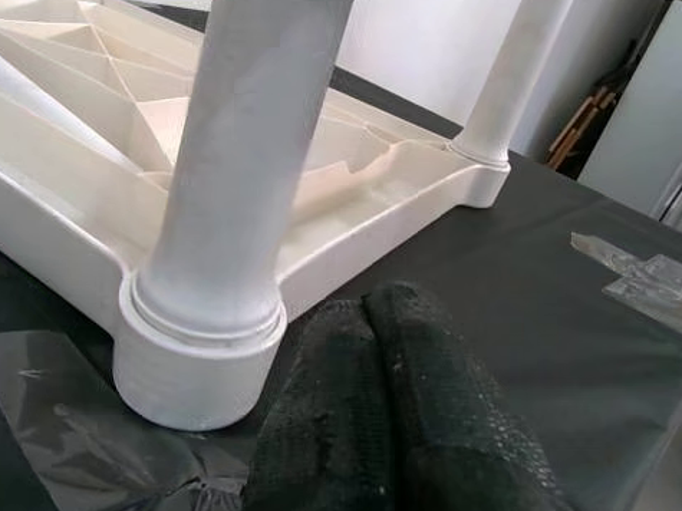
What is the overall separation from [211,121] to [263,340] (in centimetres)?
7.3

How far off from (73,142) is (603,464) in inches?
10.41

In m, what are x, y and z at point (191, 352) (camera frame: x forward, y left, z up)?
(0.178, 0.046, -0.030)

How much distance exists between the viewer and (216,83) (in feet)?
0.493

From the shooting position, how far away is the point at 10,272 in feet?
0.755

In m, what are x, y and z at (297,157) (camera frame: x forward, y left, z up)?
(0.166, 0.012, 0.028)

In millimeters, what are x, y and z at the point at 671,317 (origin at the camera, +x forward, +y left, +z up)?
(401, -225, -43)

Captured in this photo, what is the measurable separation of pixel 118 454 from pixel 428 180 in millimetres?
301

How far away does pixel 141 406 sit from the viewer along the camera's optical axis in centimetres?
18.9

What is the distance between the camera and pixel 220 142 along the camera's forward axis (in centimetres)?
15.6

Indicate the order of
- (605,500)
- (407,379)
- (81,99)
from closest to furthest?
1. (407,379)
2. (605,500)
3. (81,99)

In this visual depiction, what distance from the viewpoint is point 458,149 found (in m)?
0.450

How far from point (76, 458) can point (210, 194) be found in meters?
0.089

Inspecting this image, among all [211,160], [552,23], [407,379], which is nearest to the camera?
[407,379]

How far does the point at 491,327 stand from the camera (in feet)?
1.054

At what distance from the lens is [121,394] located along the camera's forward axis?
0.637 feet

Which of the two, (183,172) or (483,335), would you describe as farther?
(483,335)

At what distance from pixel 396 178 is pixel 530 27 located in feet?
0.449

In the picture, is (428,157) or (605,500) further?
(428,157)

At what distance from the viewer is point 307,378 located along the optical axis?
74 mm

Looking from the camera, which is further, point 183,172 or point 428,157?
point 428,157

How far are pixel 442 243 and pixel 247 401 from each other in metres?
0.236

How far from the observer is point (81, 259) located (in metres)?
0.207
